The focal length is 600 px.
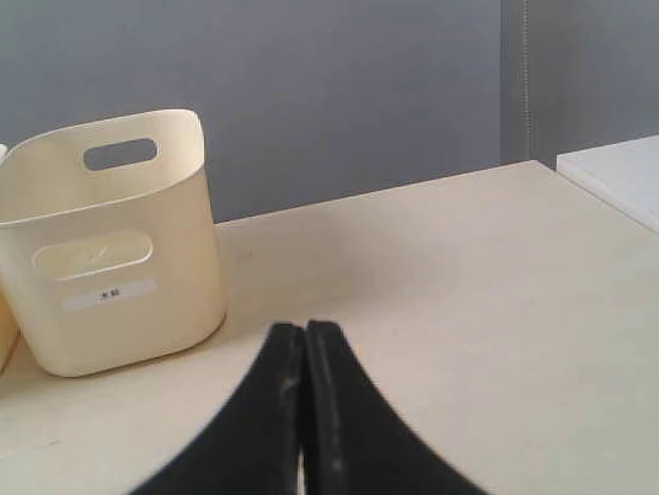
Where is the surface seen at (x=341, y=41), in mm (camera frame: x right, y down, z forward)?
(18, -319, 921)

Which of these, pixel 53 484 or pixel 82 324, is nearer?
pixel 53 484

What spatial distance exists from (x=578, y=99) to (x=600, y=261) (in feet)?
1.641

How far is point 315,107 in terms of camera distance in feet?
3.158

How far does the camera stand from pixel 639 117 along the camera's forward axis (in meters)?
0.890

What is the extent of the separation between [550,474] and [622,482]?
3.7 centimetres

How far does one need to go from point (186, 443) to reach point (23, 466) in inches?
4.25

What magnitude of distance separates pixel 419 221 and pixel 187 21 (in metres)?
0.489

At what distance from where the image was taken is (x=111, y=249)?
2.112 feet

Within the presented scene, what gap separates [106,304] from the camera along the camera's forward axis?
0.453m

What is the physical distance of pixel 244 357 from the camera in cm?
47.7

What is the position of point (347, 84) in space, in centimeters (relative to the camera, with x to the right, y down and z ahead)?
(2.9, -26.1, 95.5)

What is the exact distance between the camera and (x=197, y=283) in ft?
1.557

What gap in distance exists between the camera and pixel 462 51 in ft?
3.158

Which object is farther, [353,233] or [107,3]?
[107,3]

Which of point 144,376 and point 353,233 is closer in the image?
point 144,376

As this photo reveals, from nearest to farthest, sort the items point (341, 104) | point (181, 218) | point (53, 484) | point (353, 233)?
point (53, 484) → point (181, 218) → point (353, 233) → point (341, 104)

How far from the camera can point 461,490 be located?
0.223 feet

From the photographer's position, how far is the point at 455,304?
1.648ft

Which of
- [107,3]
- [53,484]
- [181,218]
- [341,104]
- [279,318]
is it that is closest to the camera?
[53,484]

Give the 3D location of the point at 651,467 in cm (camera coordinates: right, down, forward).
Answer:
(17.7, 12.0, 35.2)

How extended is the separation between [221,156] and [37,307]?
0.565 metres

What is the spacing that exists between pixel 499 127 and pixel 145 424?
31.96 inches
